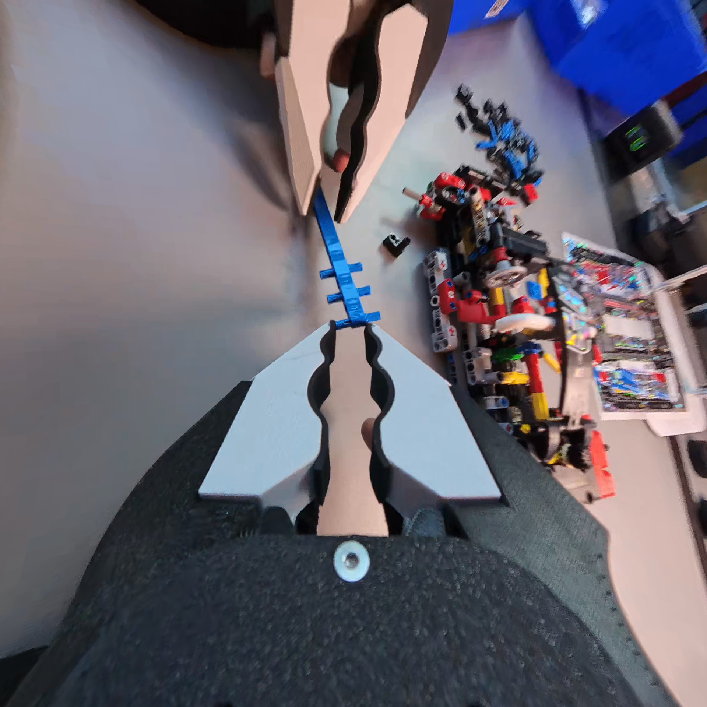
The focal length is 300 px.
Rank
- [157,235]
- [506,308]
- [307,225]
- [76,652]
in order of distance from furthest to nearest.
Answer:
[506,308] → [307,225] → [157,235] → [76,652]

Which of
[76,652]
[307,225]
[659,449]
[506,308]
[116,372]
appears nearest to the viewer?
[76,652]

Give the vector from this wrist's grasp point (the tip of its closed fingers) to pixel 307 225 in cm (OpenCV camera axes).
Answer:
(-2.9, -6.5, 3.1)

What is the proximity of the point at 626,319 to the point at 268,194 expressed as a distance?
0.404m

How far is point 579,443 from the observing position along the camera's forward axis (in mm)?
161

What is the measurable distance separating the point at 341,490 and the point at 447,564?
0.370ft

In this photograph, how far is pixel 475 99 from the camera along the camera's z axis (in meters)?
0.315

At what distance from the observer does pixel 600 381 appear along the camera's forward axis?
29.6cm

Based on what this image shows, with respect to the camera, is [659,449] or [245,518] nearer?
[245,518]

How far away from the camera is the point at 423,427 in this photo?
79 millimetres

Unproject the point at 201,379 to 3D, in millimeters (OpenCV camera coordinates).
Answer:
(-70, 12, 137)

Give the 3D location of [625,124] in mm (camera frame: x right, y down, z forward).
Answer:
(417, -352, 456)

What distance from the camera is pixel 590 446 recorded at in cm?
17.9

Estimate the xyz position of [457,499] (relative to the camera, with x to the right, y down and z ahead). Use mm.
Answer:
(22, 31, 63)

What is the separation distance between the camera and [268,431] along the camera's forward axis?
0.256 ft

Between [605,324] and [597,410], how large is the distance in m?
0.105

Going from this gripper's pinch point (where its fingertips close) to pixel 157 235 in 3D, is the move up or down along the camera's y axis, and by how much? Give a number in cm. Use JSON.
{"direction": "up", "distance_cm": 4.3}

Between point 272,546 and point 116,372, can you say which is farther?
point 116,372

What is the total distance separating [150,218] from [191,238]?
0.019 meters

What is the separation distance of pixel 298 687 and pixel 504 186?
289 millimetres

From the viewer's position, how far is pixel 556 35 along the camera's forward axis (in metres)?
0.419

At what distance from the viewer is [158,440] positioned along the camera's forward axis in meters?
0.124

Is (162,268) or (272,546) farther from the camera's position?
(162,268)

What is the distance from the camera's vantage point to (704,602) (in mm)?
286

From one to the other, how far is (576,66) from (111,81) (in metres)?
0.602

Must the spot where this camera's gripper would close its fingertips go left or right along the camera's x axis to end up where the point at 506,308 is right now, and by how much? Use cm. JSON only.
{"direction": "right", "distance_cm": 12.2}

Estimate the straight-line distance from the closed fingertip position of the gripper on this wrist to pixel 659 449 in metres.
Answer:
0.385
